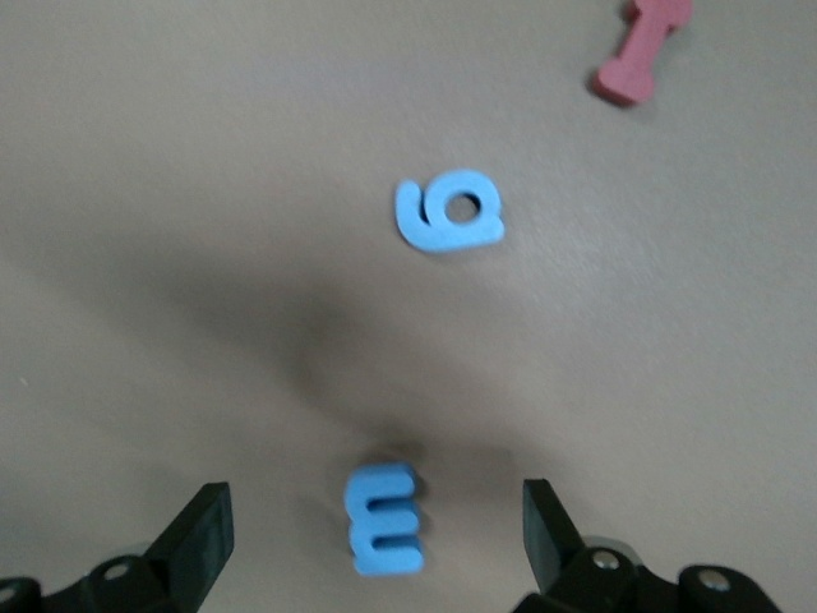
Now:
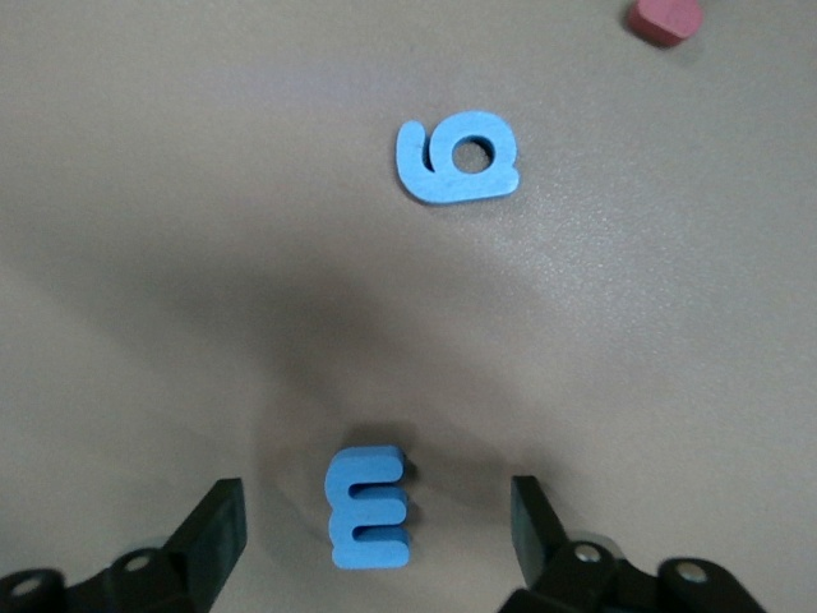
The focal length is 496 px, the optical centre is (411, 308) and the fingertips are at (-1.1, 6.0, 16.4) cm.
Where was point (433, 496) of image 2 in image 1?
[443, 505]
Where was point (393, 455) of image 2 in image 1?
[404, 472]
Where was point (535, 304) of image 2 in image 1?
[523, 333]
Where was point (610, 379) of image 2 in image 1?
[593, 396]
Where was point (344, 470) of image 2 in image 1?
[360, 486]
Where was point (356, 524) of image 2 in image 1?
[374, 535]
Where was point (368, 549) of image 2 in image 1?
[385, 558]
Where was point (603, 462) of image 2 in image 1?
[593, 468]
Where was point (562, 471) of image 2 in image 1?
[557, 477]
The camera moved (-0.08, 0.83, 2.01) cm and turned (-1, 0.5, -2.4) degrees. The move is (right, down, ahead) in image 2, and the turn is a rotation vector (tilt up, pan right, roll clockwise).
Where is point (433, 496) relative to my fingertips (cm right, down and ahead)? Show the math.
Match in image 1: (443, 505)
Lens distortion: small
Corrected for the turn = (443, 505) rotated by (1, -0.5, 2.4) degrees = (430, 496)
Shift in x = 430 - 433 = -3 px, too small to triangulate
Depth ≈ 15.4 cm
Right of the camera = (x - centre x) × depth / focal length = (433 - 411) × 15.4 / 496 = 0.7 cm
Down from the camera = (y - centre y) × depth / focal length = (496 - 308) × 15.4 / 496 = 5.8 cm
Offset = (right, down, depth) - fingertips = (0.7, 5.8, 15.4) - (-1.1, 6.0, 16.4) = (1.8, -0.2, -1.0) cm
Would closing now pinch that exact spot? yes
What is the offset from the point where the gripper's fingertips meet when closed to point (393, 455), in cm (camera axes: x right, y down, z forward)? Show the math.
Match in image 1: (404, 472)
Lens distortion: small
Corrected for the turn = (404, 472) rotated by (1, -0.5, 2.4) degrees = (393, 462)
Shift in y = 462 - 455 = 7 px, too small to triangulate
Depth ≈ 14.5 cm
Right of the camera = (x - centre x) × depth / focal length = (393 - 411) × 14.5 / 496 = -0.5 cm
Down from the camera = (y - centre y) × depth / focal length = (455 - 308) × 14.5 / 496 = 4.3 cm
Offset = (right, down, depth) - fingertips = (-0.5, 4.3, 14.5) - (-1.1, 6.0, 16.4) = (0.6, -1.7, -1.9) cm
Would closing now pinch that exact spot? no
